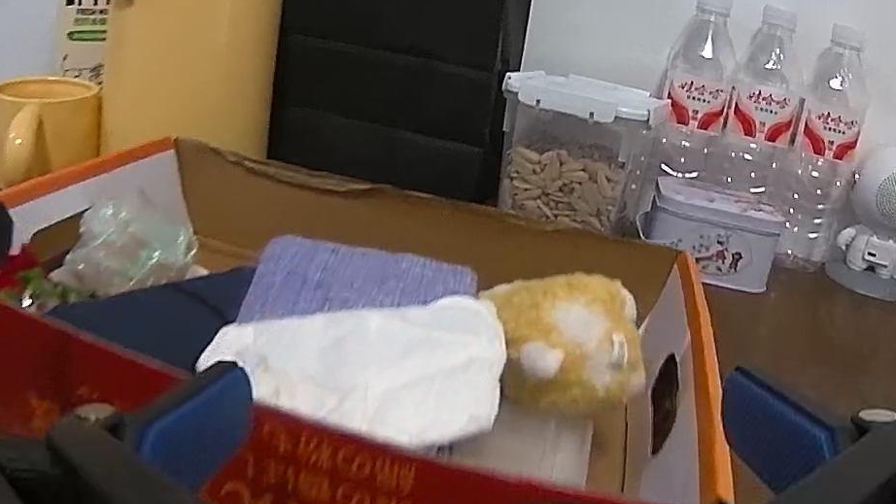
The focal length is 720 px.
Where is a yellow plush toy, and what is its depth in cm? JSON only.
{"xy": [571, 336], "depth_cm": 24.6}
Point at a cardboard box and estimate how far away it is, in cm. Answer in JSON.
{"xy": [333, 498], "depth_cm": 19.9}
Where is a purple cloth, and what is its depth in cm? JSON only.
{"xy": [301, 275], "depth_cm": 30.1}
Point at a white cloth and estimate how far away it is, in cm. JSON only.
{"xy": [393, 376], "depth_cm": 23.1}
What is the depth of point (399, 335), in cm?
24.8
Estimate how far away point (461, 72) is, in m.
0.572
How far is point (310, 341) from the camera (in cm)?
24.8
